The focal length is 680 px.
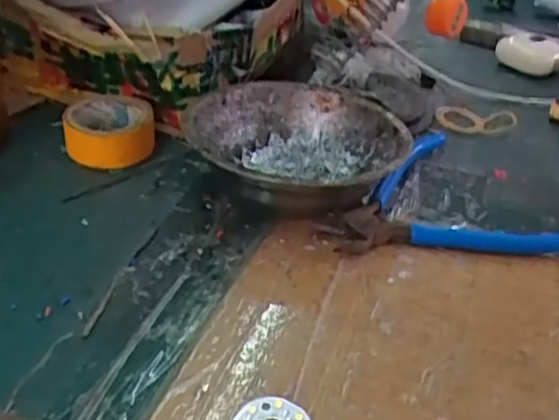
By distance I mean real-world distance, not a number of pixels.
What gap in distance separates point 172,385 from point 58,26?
26.7 centimetres

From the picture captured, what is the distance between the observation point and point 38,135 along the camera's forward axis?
17.52 inches

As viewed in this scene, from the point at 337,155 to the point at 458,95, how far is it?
0.145m

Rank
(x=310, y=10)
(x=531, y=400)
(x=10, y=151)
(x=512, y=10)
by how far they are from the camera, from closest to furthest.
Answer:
(x=531, y=400) → (x=10, y=151) → (x=310, y=10) → (x=512, y=10)

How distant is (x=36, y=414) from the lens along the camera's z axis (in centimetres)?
27.1

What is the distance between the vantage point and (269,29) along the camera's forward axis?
0.482 meters

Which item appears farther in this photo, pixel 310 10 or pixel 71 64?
pixel 310 10

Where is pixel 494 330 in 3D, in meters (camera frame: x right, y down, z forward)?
(0.099, 0.056, 0.314)

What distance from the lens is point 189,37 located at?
419mm

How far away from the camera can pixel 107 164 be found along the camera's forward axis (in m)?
0.415

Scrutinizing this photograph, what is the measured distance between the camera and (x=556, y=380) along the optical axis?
29.5cm

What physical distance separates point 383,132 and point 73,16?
21.4cm

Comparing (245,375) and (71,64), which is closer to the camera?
(245,375)

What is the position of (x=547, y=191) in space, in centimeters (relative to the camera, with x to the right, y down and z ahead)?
(16.8, -1.1, 42.7)

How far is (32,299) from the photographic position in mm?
321

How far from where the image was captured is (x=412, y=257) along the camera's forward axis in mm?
360

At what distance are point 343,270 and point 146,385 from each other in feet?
0.375

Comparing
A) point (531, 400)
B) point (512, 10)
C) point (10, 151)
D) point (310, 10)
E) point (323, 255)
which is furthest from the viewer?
point (512, 10)

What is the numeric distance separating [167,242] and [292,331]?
91 millimetres

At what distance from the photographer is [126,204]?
1.280ft

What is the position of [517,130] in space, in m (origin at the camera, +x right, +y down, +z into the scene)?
(0.170, -0.057, 0.485)

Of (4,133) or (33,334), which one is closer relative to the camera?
(33,334)

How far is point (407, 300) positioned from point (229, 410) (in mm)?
107
